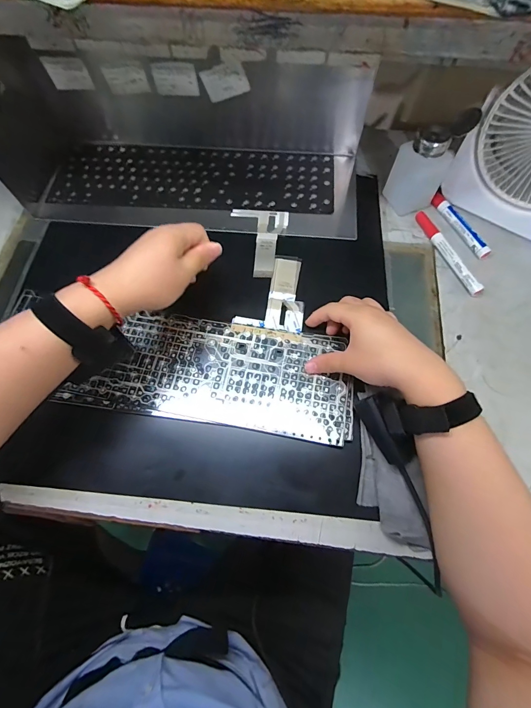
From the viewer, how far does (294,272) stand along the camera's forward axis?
0.436 metres

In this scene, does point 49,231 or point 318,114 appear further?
point 318,114

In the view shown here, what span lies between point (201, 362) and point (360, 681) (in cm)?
127.4

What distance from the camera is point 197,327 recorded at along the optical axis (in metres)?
0.405

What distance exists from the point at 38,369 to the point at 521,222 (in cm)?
59.5

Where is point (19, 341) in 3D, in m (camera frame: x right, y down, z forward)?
(-0.191, -0.010, 0.256)

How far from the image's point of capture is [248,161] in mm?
521

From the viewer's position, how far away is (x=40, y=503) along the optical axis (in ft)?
1.103

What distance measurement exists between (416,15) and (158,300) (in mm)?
297

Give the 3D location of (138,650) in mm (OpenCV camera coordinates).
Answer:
(-159, 370, 411)

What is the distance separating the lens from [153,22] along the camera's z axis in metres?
0.262

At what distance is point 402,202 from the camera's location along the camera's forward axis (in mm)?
470

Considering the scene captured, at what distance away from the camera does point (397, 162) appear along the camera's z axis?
443mm

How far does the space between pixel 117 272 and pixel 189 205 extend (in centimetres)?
24.4

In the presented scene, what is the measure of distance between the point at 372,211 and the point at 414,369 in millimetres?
287

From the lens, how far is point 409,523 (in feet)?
1.051

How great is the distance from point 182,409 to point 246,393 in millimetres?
73

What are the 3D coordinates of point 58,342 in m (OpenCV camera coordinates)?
(-0.174, -0.010, 0.278)

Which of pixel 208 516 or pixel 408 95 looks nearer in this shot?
pixel 208 516

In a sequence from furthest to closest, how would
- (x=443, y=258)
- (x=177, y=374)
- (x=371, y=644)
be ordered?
1. (x=371, y=644)
2. (x=443, y=258)
3. (x=177, y=374)

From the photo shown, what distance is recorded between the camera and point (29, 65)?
0.447 metres

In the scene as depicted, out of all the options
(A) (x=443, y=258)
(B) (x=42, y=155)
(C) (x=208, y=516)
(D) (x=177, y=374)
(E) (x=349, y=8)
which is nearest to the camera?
(E) (x=349, y=8)

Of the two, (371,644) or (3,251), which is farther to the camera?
(371,644)
